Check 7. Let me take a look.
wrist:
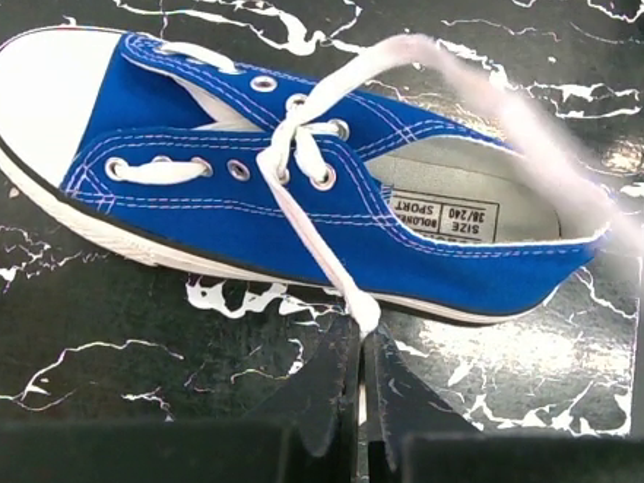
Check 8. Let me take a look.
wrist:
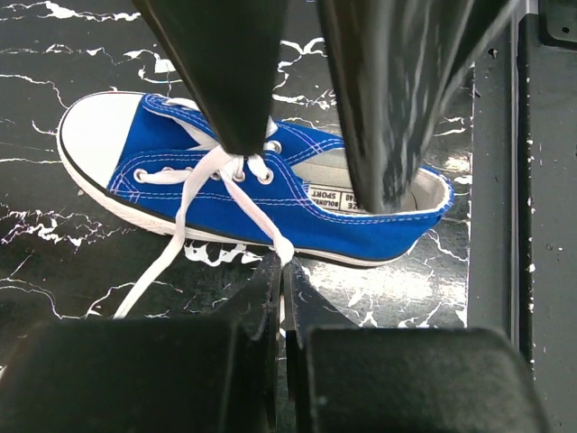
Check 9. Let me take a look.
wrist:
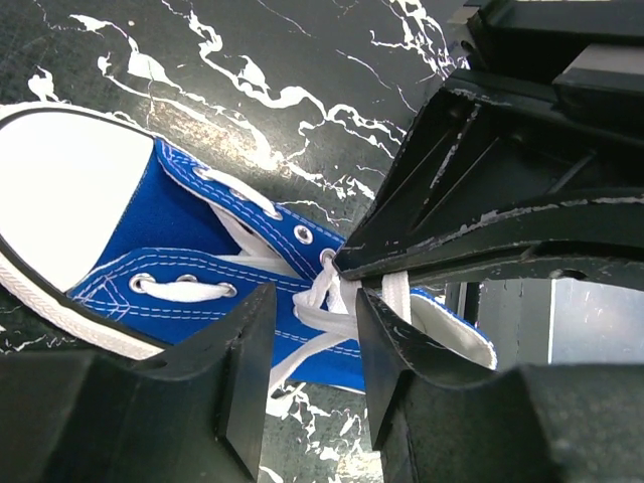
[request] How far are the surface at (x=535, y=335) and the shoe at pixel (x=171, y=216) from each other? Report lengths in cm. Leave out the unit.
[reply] 36.5
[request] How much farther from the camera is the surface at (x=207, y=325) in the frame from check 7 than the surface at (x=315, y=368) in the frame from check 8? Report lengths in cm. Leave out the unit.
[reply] 21.6
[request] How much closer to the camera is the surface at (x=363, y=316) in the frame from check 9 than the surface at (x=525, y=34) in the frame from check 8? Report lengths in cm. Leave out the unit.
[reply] 17.6
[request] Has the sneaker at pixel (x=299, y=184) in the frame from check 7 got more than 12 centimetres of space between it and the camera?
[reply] yes
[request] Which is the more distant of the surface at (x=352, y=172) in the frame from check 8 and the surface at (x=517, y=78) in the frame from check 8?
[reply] surface at (x=517, y=78) in the frame from check 8
